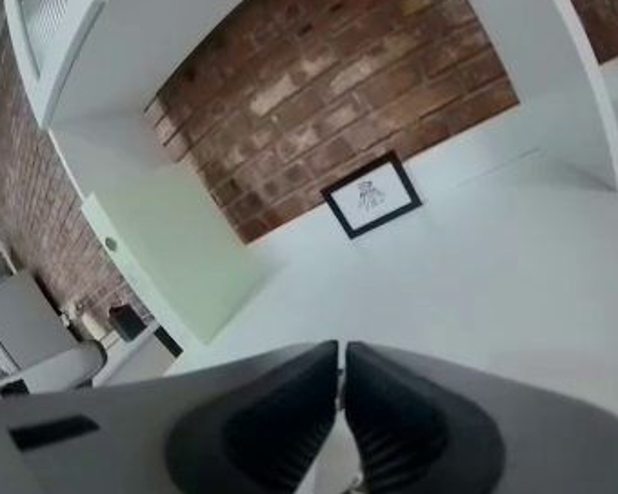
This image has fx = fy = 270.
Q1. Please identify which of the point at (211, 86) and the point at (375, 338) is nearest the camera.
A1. point at (375, 338)

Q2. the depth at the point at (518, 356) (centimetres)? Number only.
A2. 14.8

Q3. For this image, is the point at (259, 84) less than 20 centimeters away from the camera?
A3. no

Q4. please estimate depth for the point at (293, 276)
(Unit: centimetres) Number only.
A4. 53.9

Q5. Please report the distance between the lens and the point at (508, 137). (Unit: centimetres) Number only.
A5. 35.5

